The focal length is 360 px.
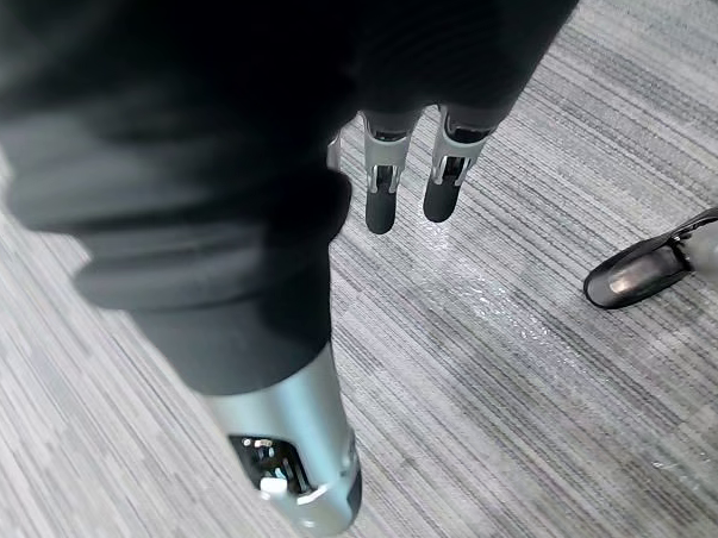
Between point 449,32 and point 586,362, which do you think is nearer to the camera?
point 449,32

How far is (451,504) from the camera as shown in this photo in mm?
543

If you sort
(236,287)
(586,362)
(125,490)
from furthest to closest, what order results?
1. (125,490)
2. (586,362)
3. (236,287)

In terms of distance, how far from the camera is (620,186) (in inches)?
22.00

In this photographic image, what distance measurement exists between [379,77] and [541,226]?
579 millimetres

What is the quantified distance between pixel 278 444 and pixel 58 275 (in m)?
1.21

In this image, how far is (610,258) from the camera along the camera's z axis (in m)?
0.54

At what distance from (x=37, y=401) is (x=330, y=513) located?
1360 mm

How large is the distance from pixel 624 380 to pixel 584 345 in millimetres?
70

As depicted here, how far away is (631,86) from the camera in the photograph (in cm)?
56.9

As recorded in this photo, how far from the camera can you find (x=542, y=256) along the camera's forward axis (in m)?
0.56

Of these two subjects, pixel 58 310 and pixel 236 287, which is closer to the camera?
pixel 236 287

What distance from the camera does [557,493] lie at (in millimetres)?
509

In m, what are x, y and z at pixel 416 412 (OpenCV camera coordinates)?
(0.094, 0.235, 0.576)

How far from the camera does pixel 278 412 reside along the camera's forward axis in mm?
77

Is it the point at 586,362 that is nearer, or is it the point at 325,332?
the point at 325,332

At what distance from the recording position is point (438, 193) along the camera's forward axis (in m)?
0.18

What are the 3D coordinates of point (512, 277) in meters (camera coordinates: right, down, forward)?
(0.241, 0.015, 0.565)

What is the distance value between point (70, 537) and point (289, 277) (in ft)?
4.61

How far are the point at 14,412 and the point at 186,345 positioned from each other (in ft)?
5.05

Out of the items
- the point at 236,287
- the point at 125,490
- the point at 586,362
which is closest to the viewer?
the point at 236,287

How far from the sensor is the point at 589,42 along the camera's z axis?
1.956 feet

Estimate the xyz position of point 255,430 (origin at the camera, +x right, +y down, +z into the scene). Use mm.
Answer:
(-23, 36, 78)
